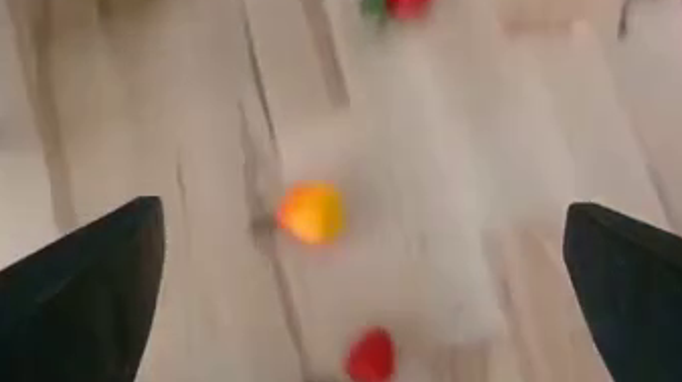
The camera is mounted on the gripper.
Prompt: To get the small red bumpy berry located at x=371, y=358 to the small orange fruit located at x=312, y=217, which way does it have to go in the frame: down or up?
A. up
B. down
Response: A

Prompt: For grasp planning: is the width of the small orange fruit located at x=312, y=217 less than 0.06 m?
A. Yes
B. No
Response: A

